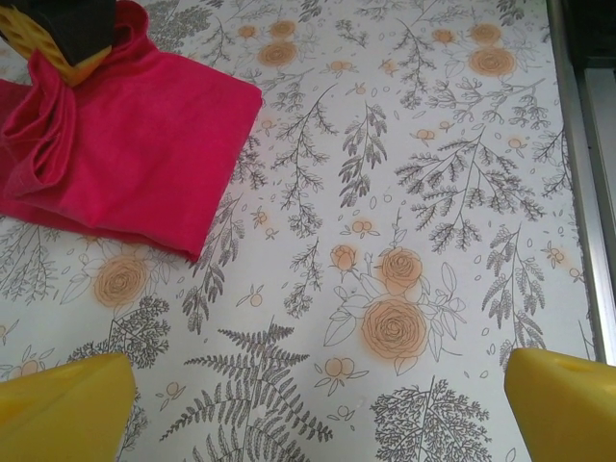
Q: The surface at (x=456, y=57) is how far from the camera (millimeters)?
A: 341 millimeters from the camera.
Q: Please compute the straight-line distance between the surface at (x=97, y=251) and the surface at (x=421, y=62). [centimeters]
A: I'd say 32.1 centimeters.
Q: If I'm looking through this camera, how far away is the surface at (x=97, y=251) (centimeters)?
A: 28.3 centimeters from the camera.
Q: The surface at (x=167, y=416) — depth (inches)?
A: 8.7 inches or so.
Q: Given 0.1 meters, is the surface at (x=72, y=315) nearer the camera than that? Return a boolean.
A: false
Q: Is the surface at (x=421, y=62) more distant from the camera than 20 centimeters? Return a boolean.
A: true
